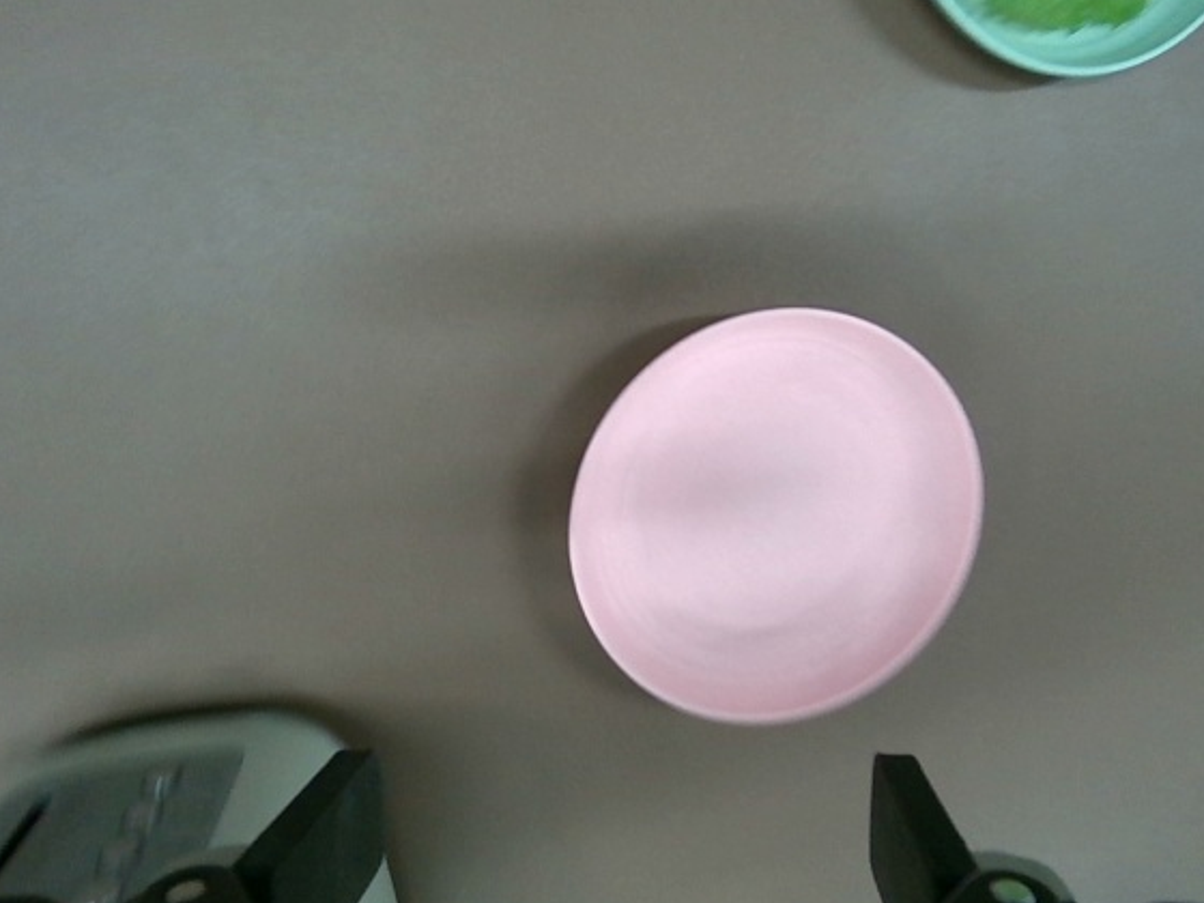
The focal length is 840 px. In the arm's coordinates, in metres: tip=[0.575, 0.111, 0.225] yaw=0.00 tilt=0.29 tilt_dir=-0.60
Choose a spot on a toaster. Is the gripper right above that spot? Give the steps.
Toaster: at (110, 792)
Spot straight below the gripper: (531, 503)
Offset right in the picture ≈ -0.170 m
Offset up in the picture ≈ -0.088 m
Picture right, in the arm's axes = (cos(yaw), sin(yaw)) = (cos(0.00), sin(0.00)) = (1.000, 0.000)
Picture up, in the arm's axes = (-sin(yaw), cos(yaw)) = (0.000, 1.000)
Move = offset right * picture right + offset up * picture up = -0.170 * (1.000, 0.000) + (-0.088) * (0.000, 1.000) = (-0.170, -0.088) m
New position = tip + move = (0.575, 0.111) + (-0.170, -0.088) = (0.405, 0.023) m
Distance to move = sqrt((-0.170)^2 + (-0.088)^2) = 0.191 m
Lined up (within 0.02 m)? 0.191 >= 0.02, so no
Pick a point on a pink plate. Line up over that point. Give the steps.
Pink plate: at (779, 514)
Spot straight below the gripper: (531, 503)
Offset right in the picture ≈ 0.120 m
Offset up in the picture ≈ -0.015 m
Picture right, in the arm's axes = (cos(yaw), sin(yaw)) = (cos(0.00), sin(0.00)) = (1.000, 0.000)
Picture up, in the arm's axes = (-sin(yaw), cos(yaw)) = (0.000, 1.000)
Move = offset right * picture right + offset up * picture up = 0.120 * (1.000, 0.000) + (-0.015) * (0.000, 1.000) = (0.120, -0.015) m
New position = tip + move = (0.575, 0.111) + (0.120, -0.015) = (0.695, 0.096) m
Distance to move = sqrt(0.120^2 + (-0.015)^2) = 0.121 m
Lined up to begin with (within 0.02 m)? 0.121 >= 0.02, so no
